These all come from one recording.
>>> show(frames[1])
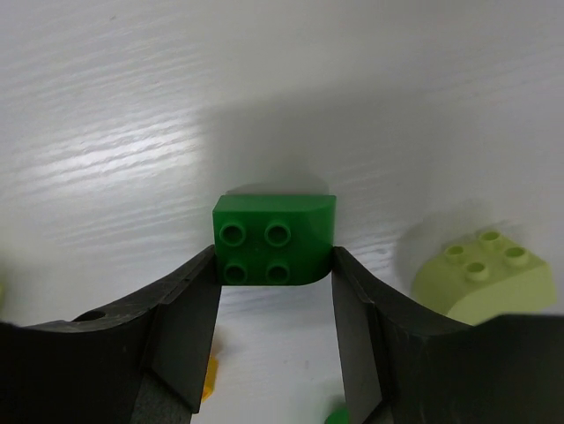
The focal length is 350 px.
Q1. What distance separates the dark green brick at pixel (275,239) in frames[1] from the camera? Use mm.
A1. 123 millimeters

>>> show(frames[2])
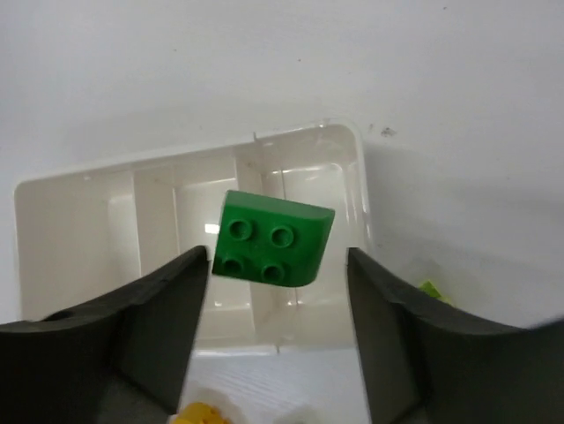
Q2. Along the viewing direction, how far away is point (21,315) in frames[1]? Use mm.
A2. 158 millimeters

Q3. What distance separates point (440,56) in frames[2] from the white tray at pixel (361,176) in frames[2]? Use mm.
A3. 162 millimeters

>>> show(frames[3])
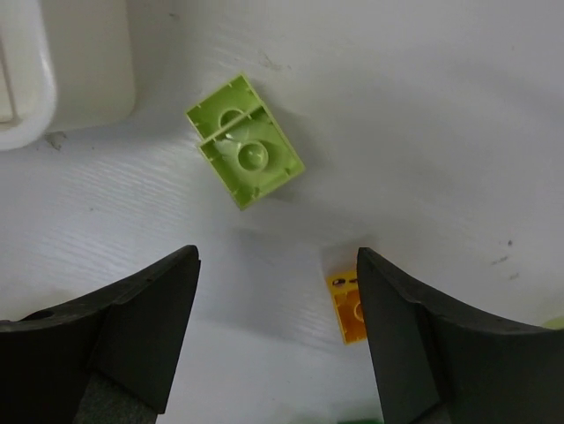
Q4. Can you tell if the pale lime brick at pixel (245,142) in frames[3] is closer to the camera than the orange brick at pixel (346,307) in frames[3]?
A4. yep

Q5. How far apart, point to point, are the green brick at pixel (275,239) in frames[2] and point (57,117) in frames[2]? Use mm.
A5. 364 millimeters

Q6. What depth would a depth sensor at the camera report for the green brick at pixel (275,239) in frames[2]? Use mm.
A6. 127 millimeters

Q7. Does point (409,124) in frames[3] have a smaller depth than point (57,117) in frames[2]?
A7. yep

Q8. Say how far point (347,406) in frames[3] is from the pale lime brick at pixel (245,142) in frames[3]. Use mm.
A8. 178 millimeters

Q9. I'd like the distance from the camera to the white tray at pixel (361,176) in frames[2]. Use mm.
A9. 215 millimeters

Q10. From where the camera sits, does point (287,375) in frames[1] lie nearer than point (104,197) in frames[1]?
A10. nope

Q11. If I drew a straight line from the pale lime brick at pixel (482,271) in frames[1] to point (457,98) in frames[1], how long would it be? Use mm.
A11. 68 millimeters

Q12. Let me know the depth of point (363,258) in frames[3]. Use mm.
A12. 137 millimeters

